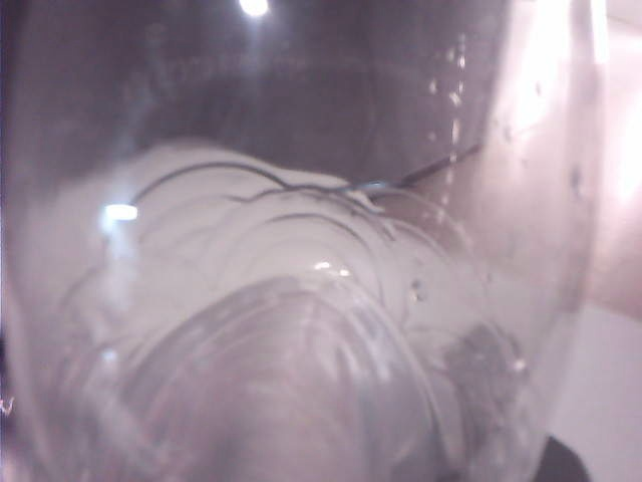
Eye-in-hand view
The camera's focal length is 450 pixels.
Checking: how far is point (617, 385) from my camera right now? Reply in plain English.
Depth: 11 inches.
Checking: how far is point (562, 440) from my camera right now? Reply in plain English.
Depth: 10 inches.
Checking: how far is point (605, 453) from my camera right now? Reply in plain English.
Depth: 9 inches.
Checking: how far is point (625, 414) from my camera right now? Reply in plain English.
Depth: 10 inches.
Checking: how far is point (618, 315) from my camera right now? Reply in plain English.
Depth: 13 inches.
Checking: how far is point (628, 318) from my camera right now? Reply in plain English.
Depth: 12 inches.
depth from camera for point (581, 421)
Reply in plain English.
Depth: 10 inches.
